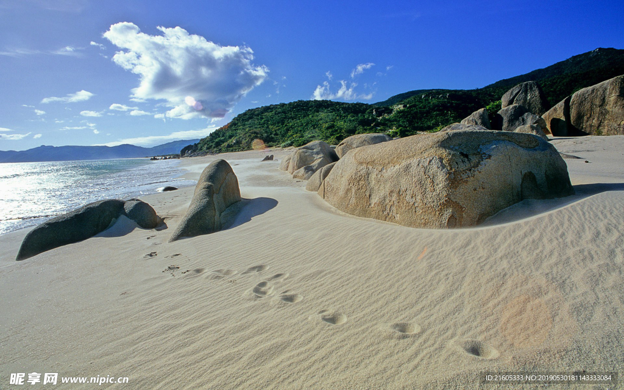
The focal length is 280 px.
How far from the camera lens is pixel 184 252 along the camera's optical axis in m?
4.27

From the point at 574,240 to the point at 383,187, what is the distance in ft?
7.69

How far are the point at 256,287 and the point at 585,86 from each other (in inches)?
1528

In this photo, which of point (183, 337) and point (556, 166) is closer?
point (183, 337)

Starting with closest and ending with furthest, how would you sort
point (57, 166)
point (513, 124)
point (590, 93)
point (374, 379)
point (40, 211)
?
point (374, 379)
point (40, 211)
point (590, 93)
point (513, 124)
point (57, 166)

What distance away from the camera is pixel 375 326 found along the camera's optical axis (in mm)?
2221

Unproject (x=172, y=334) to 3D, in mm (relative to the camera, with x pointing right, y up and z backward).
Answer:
(-1155, -1150, -2314)

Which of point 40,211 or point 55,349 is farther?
point 40,211

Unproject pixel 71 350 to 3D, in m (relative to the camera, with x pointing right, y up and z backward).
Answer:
(-1.90, -1.22, -2.21)

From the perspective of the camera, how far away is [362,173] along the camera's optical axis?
5008 millimetres

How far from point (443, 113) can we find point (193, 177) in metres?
29.7

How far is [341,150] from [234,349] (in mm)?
10914

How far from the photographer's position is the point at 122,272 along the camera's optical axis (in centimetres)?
372

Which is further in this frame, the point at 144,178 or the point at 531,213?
the point at 144,178

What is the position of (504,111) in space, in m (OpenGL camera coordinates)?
(11.68, 5.07, -16.97)

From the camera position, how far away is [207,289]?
9.98ft

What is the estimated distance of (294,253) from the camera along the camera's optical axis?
12.4 feet

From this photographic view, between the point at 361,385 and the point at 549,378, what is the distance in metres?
1.11

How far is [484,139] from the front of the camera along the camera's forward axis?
425 centimetres

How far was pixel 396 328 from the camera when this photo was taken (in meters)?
2.20

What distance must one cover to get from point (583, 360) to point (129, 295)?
3.87 m

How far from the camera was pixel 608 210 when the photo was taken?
3279mm

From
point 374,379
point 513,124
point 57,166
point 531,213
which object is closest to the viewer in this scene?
point 374,379
